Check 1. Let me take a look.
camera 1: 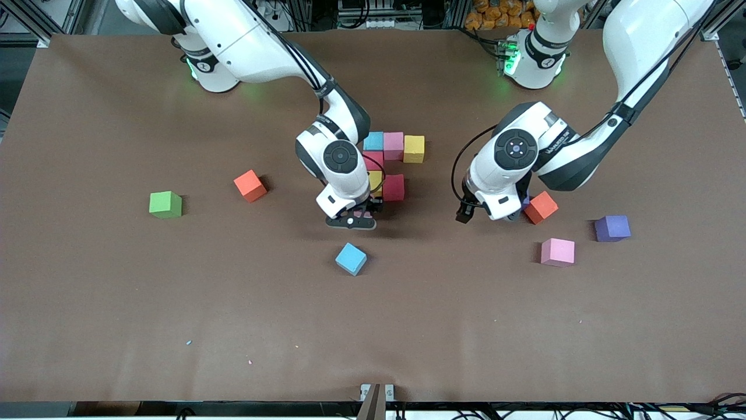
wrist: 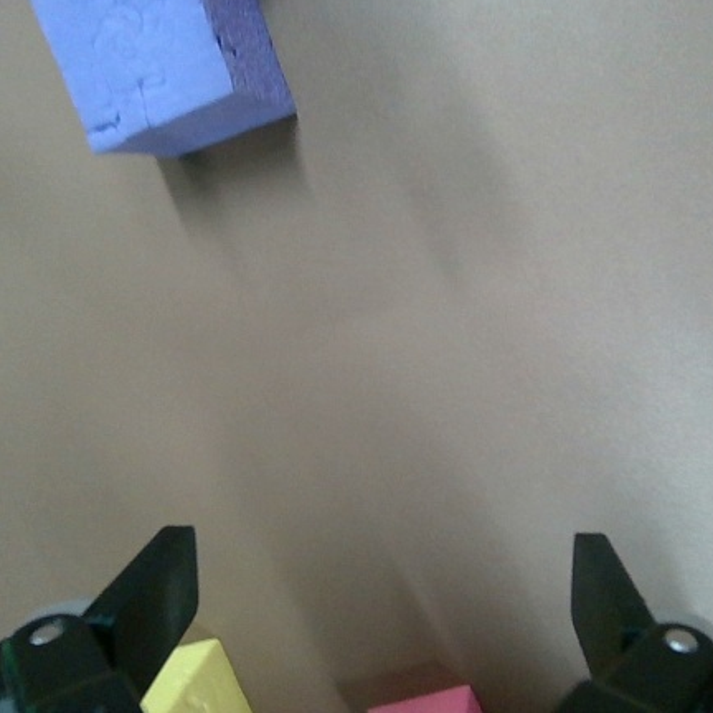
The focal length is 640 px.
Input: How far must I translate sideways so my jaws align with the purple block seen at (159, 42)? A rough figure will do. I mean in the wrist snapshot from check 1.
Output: With respect to the gripper tips, the lateral displacement of the purple block seen at (159, 42) is 0.08 meters to the left.
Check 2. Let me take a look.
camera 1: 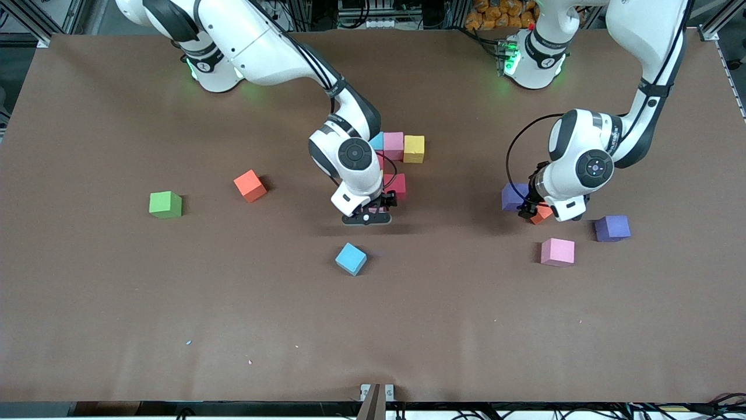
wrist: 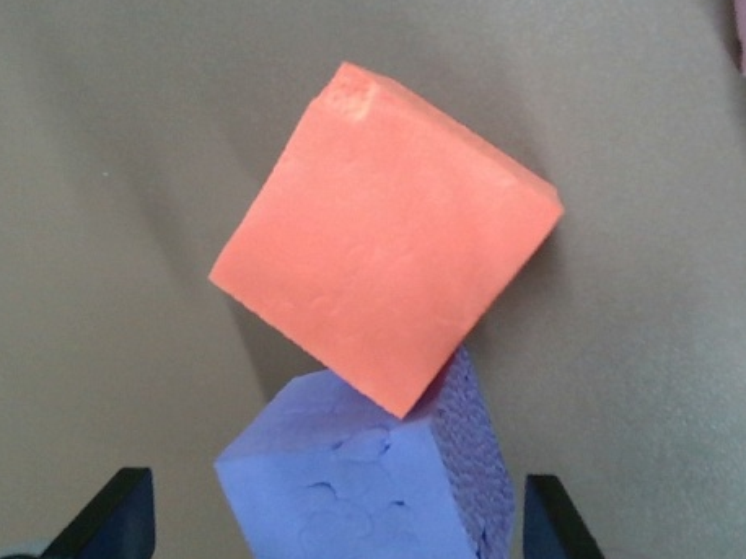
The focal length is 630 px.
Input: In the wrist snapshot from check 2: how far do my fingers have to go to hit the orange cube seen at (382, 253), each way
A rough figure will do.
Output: Your fingertips get to the orange cube seen at (382, 253) if you move the hand 0.01 meters to the right, 0.07 meters up and 0.02 meters back.
